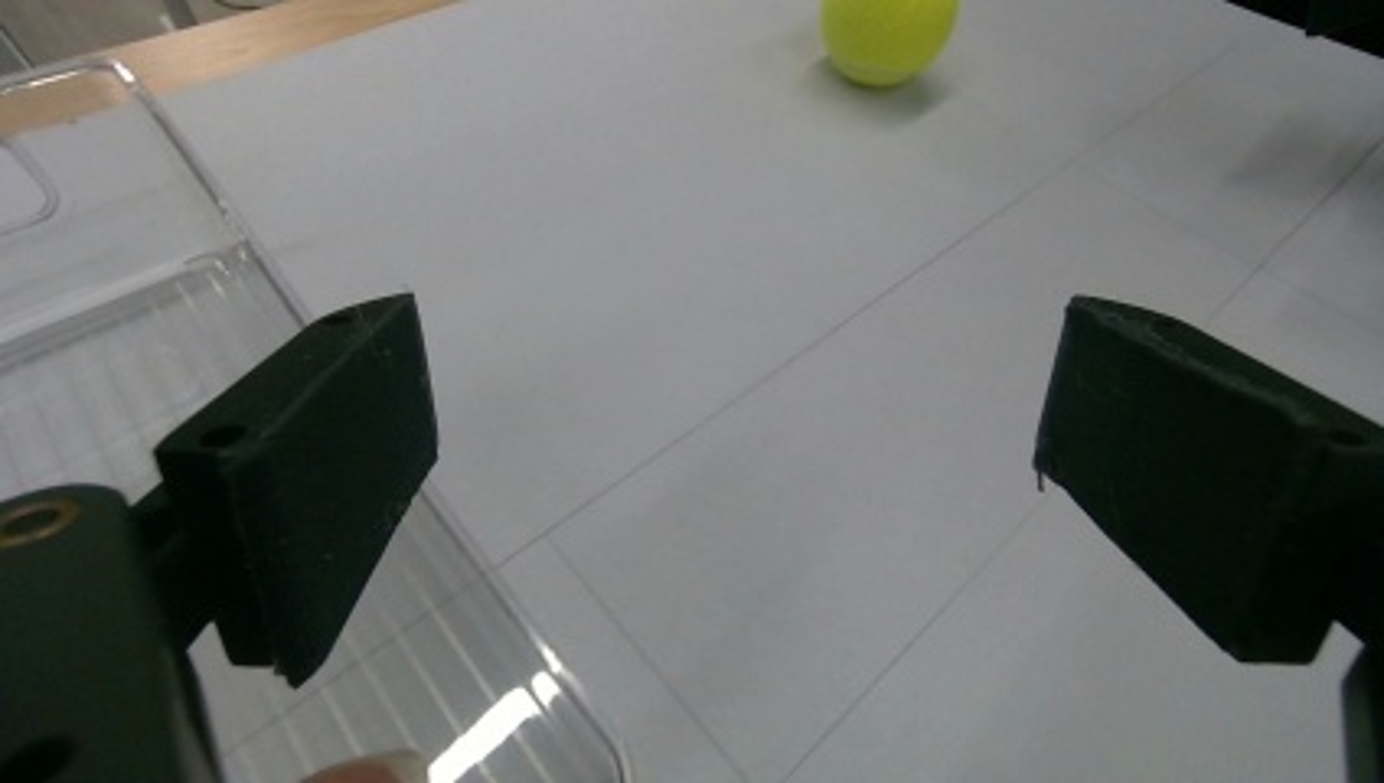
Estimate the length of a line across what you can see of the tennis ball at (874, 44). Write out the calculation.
Actual span: about 5.6 cm
Opposite edges: (827, 44), (944, 44)
Span in the image = 944 - 827 = 117 px
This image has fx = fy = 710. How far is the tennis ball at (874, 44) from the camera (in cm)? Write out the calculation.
Depth = focal length * actual span / span in the image = 710 * 5.6 / 117 = 34.0 cm
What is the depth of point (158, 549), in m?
0.063
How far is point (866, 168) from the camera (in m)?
0.328
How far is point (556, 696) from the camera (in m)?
0.181
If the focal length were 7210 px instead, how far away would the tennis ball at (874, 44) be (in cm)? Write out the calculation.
Depth = focal length * actual span / span in the image = 7210 * 5.6 / 117 = 345.1 cm
